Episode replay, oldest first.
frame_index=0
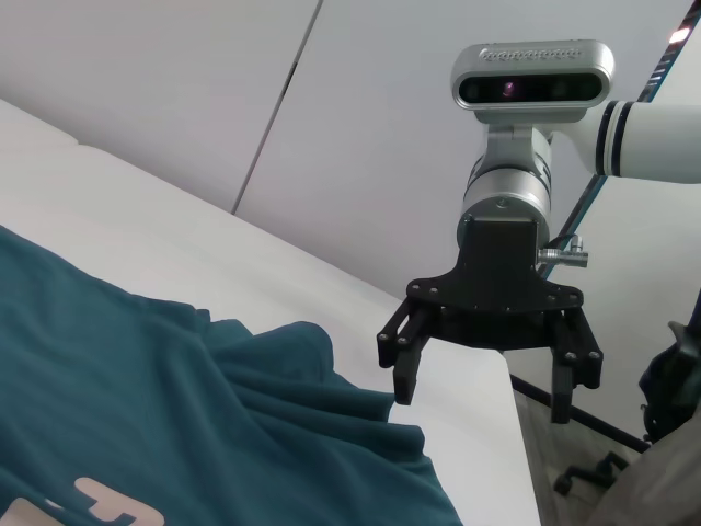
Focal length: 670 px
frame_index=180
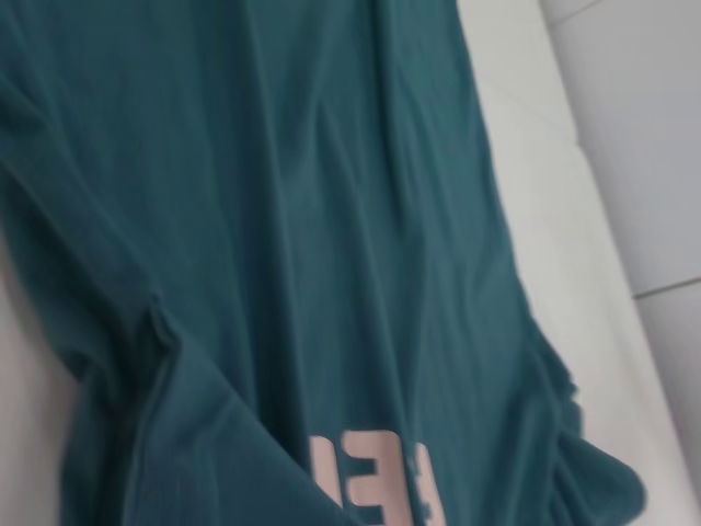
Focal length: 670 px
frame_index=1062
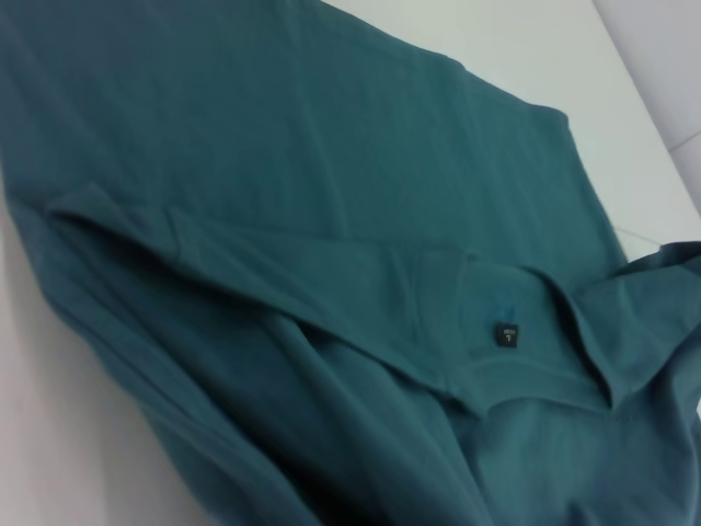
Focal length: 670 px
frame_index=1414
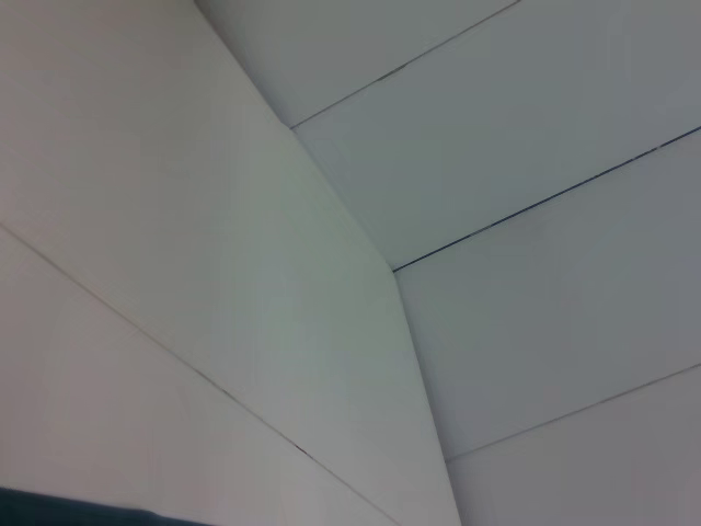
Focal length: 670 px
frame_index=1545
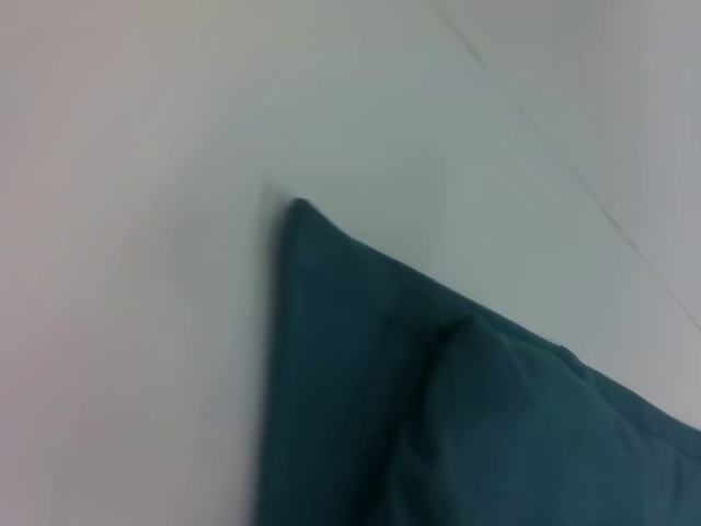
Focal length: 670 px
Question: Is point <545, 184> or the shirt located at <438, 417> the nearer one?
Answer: The shirt located at <438, 417>.

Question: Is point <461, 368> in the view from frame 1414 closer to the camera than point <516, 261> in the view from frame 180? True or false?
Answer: False.

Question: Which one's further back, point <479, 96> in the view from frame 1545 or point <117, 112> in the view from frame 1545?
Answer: Point <479, 96> in the view from frame 1545.

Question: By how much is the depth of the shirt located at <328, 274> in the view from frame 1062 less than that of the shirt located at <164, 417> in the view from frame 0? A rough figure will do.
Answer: 0.06 meters.

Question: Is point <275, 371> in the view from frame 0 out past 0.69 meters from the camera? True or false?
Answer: False.

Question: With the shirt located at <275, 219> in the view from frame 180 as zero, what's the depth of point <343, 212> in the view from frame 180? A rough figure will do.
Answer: Approx. 0.06 meters.

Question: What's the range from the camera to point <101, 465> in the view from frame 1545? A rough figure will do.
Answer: Approx. 0.15 meters.

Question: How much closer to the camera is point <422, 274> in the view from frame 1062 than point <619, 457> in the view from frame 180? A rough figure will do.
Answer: 0.22 meters.

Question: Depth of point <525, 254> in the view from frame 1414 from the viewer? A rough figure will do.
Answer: Approx. 1.18 meters.

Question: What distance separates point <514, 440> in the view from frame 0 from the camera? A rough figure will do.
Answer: Approx. 0.61 meters.

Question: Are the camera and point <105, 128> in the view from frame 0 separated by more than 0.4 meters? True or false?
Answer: True.

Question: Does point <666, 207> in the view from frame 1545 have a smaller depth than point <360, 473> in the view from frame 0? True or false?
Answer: False.

